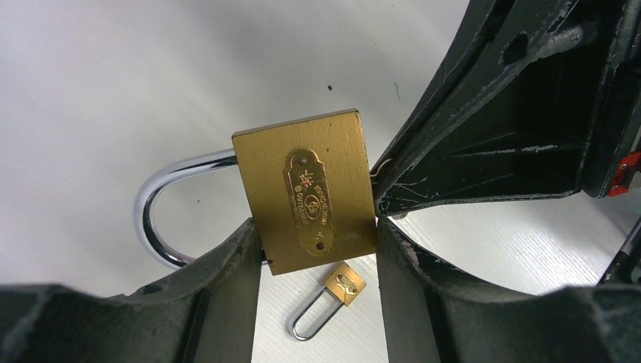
What's the distance from my viewpoint to the brass padlock at (301, 156) (millimetres)?
126

is the brass padlock at (301, 156) over 100 millimeters wide
Yes or no?
No

